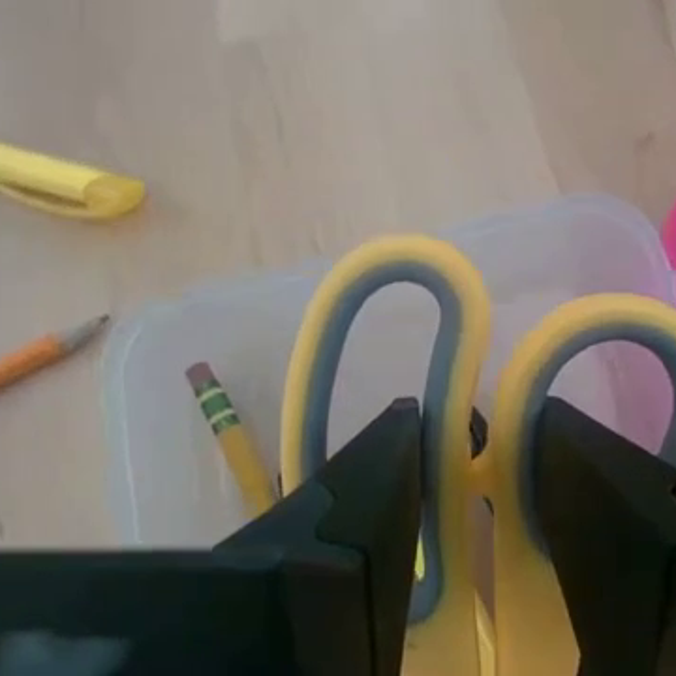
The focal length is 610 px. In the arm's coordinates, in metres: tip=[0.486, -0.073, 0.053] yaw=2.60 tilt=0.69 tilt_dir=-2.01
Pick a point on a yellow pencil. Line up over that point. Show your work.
Yellow pencil: at (231, 436)
Going straight down, the gripper lands at: (481, 439)
Offset right in the image ≈ -0.066 m
Offset up in the image ≈ 0.009 m
Image right, in the arm's axes = (cos(yaw), sin(yaw)) = (cos(2.60), sin(2.60)) = (-0.857, 0.516)
Image up, in the arm's axes = (-sin(yaw), cos(yaw)) = (-0.516, -0.857)
Move = offset right × image right + offset up × image up = -0.066 × (-0.857, 0.516) + 0.009 × (-0.516, -0.857) = (0.052, -0.042) m
Target = tip + move = (0.486, -0.073) + (0.052, -0.042) = (0.538, -0.115) m
Distance to move = √(0.052² + (-0.042)²) = 0.067 m
Lined up already (within 0.02 m)? 0.067 ≥ 0.02, so no
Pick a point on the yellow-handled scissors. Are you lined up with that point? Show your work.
Yellow-handled scissors: at (460, 338)
Going straight down, the gripper lands at: (481, 439)
Offset right in the image ≈ -0.003 m
Offset up in the image ≈ 0.015 m
Image right, in the arm's axes = (cos(yaw), sin(yaw)) = (cos(2.60), sin(2.60)) = (-0.857, 0.516)
Image up, in the arm's axes = (-sin(yaw), cos(yaw)) = (-0.516, -0.857)
Move = offset right × image right + offset up × image up = -0.003 × (-0.857, 0.516) + 0.015 × (-0.516, -0.857) = (-0.005, -0.014) m
Target = tip + move = (0.486, -0.073) + (-0.005, -0.014) = (0.481, -0.087) m
Distance to move = √((-0.005)² + (-0.014)²) = 0.015 m
Lined up (within 0.02 m)? 0.015 < 0.02, so yes
